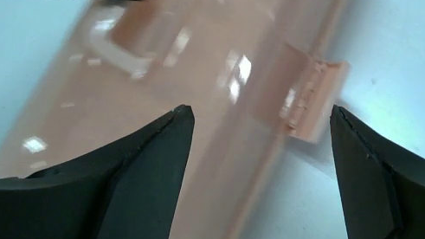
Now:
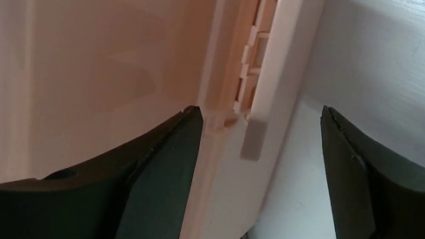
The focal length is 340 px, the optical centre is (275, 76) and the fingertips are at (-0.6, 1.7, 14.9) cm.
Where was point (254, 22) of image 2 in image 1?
[309, 80]
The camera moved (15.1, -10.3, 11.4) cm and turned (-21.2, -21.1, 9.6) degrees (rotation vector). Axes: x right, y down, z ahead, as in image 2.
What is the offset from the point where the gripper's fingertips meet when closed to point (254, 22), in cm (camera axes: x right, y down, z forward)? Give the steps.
In image 1: (309, 80)
Lens distortion: small
With the camera's turn undone = (309, 80) rotated by (21.2, 21.1, -9.6) degrees = (444, -79)
Disparity in x = 444 - 254 = 190 px
Pixels from centre = 444 - 275 = 169 px
Depth = (focal length × move right - pixels from centre × move ahead) / disparity = (340 × 15.1 - 169 × 11.4) / 190 = (5134 - 1926.6) / 190 = 3207.4 / 190 = 16.9 cm
Right of the camera = (x - centre x) × depth / focal length = (254 - 275) × 16.9 / 340 = -1.0 cm
Down from the camera = (y - centre y) × depth / focal length = (22 - 76) × 16.9 / 340 = -2.7 cm
From the fingertips = (right, down, depth) - fingertips = (-1.0, -2.7, 16.9) - (-0.6, 1.7, 14.9) = (-0.4, -4.4, 2.0) cm
Would closing now pinch that exact spot? no
